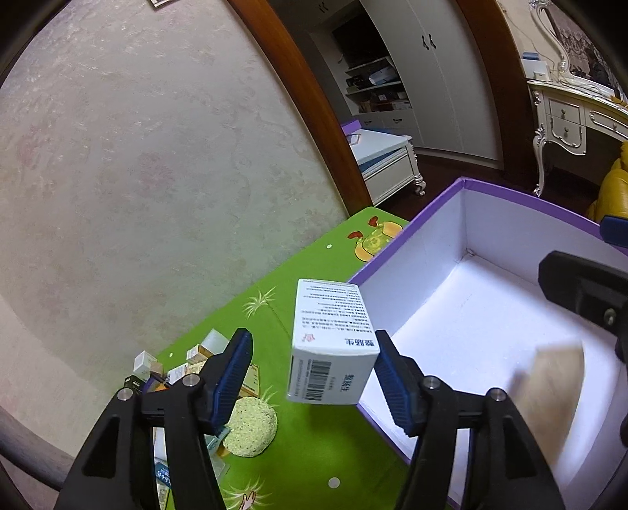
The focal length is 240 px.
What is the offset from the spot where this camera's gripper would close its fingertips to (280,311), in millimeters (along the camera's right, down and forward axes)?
(-47, 32, 244)

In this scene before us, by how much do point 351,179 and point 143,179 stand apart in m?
0.381

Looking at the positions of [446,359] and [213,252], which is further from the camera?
[213,252]

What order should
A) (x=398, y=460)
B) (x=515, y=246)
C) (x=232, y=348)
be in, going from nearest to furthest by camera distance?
(x=232, y=348) → (x=398, y=460) → (x=515, y=246)

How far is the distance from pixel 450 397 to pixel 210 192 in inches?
16.16

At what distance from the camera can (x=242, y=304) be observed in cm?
43.3

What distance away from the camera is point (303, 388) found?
0.109 m

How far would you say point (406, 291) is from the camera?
0.774 feet

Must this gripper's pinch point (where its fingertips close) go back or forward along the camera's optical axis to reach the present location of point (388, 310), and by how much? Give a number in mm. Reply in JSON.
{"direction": "forward", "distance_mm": 100}

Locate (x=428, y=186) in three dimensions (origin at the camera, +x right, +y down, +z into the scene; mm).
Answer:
(887, -623, 1605)

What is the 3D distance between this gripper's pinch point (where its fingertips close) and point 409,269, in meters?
0.141

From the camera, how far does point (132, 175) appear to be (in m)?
0.291

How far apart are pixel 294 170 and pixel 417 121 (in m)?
2.044

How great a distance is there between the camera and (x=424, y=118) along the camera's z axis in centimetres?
166.5

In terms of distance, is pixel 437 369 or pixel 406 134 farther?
pixel 406 134

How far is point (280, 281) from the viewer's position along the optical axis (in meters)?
0.434

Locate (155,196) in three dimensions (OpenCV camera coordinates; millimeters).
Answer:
(-255, -119, 326)

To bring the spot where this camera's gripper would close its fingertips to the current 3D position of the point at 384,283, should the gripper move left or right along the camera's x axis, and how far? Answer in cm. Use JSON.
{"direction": "right", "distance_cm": 6.6}

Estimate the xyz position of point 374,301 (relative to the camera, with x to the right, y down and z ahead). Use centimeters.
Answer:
(5.7, 2.9, 21.3)

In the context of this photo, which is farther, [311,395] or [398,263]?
[398,263]

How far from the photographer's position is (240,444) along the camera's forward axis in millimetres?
214

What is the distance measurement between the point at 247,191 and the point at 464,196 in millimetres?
336

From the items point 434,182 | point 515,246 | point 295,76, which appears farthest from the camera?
point 434,182

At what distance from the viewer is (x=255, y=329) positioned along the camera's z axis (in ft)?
1.214

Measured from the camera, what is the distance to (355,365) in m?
0.102

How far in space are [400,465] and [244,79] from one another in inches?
21.48

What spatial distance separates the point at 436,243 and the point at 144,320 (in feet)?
1.704
